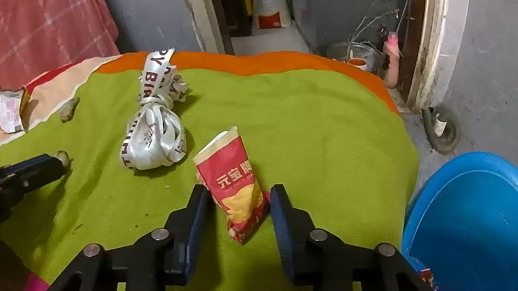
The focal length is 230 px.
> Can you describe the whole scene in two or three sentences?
A black two-fingered gripper reaches over a surface covered with a green cloth that has an orange border, with a small red and yellow packet between its fingers. A knotted silvery-white bundle with printed lettering lies nearby, and a blue tub stands at the right. Behind the surface, a doorway opens onto another area with assorted items on the floor.
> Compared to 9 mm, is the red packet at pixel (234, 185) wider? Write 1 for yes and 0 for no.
1
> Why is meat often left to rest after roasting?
Resting lets the juices redistribute, so less is lost when the meat is carved.
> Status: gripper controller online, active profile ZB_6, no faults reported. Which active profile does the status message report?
The active profile is ZB_6.
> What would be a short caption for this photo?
Gripper at a small red packet
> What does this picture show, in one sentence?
It shows a black gripper positioned around a small, colourful packet on a green cloth, with a blue tub off to the side.
